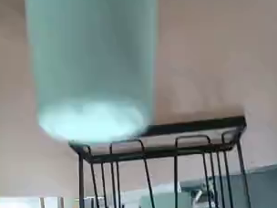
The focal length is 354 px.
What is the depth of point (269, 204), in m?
1.380
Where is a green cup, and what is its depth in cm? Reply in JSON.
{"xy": [89, 39], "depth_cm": 15.9}
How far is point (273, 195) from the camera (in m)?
1.377
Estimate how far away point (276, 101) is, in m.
0.390
